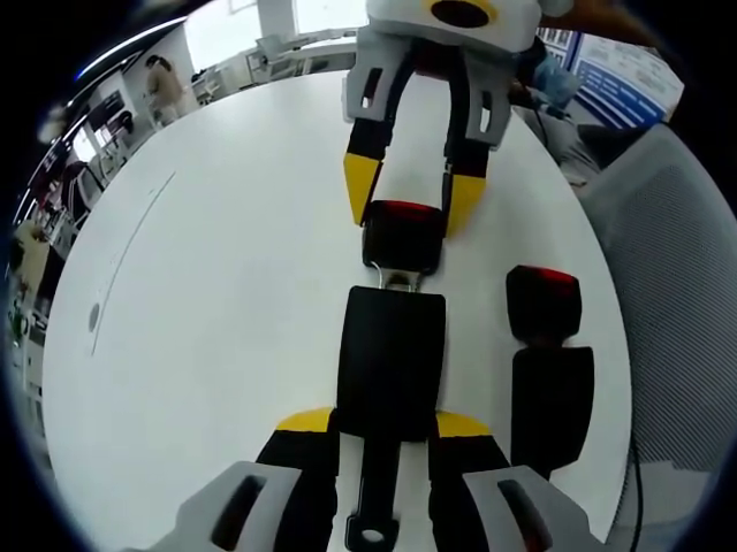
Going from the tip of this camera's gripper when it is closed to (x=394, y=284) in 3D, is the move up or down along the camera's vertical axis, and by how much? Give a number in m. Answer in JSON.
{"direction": "up", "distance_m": 0.064}

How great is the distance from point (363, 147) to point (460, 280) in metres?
0.107

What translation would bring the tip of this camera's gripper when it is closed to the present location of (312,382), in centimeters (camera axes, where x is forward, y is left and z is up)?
(1.6, 4.3, 0.7)

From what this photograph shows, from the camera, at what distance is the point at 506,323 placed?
0.480ft

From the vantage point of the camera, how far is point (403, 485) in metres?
0.107

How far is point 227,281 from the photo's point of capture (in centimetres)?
15.8

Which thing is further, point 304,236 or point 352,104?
point 304,236

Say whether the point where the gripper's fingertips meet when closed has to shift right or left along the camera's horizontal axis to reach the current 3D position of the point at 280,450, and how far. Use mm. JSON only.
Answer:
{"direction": "left", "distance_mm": 39}

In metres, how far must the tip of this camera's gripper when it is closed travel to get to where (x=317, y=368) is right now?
0.047

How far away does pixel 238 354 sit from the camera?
13.6 centimetres

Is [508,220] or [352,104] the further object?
[508,220]

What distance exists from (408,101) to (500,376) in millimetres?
376

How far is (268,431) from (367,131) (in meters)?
0.191

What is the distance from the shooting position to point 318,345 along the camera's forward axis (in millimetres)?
141

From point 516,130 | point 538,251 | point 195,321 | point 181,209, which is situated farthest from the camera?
point 516,130

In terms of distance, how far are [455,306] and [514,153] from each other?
0.758 feet

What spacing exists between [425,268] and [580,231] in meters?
0.190

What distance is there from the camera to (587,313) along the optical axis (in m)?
0.148

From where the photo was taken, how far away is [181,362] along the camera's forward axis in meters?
0.131

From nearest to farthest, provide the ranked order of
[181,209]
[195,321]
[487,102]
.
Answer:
[487,102] < [195,321] < [181,209]

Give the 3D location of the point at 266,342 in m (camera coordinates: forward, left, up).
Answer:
(0.141, 0.072, -0.031)

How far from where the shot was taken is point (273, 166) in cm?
21.3

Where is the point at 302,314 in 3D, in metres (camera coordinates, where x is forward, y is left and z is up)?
(0.148, 0.049, -0.013)

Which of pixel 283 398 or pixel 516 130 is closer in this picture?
pixel 283 398

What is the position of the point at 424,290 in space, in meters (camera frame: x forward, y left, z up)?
(0.156, -0.029, 0.002)

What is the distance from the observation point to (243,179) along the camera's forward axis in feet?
0.679

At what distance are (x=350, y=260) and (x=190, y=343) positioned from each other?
137 mm
